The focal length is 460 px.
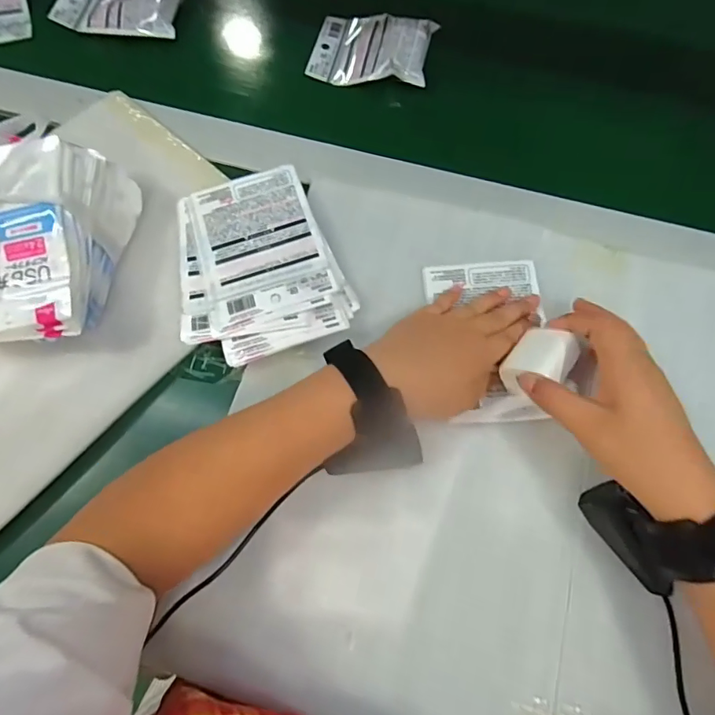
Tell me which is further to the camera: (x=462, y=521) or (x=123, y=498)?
(x=462, y=521)

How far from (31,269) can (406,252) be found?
0.988 feet

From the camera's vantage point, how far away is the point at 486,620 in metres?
0.330

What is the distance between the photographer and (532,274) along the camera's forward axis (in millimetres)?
399

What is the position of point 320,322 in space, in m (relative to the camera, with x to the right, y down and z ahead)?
(-0.030, -0.029, 0.368)

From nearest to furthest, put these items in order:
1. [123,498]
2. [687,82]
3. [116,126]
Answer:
[123,498]
[116,126]
[687,82]

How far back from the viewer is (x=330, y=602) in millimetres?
330

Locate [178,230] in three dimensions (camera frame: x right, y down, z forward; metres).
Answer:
(-0.158, -0.113, 0.396)

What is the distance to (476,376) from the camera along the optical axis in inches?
13.90

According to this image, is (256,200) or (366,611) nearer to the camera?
(366,611)

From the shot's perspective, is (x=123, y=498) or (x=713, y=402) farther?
(x=713, y=402)

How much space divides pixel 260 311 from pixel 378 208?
6.22 inches

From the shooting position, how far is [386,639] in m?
0.327

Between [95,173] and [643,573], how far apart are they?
500 millimetres

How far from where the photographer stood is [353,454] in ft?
1.088

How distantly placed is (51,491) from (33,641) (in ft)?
0.531

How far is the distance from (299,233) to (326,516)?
0.232m

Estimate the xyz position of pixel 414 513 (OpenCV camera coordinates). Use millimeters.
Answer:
(43, 117, 352)

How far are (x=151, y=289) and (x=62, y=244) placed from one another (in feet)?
0.235

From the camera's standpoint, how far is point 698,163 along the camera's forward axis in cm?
69.4

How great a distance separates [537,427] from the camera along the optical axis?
13.94 inches

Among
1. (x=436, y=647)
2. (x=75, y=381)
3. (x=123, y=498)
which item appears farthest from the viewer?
(x=75, y=381)

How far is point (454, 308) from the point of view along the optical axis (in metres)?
0.378
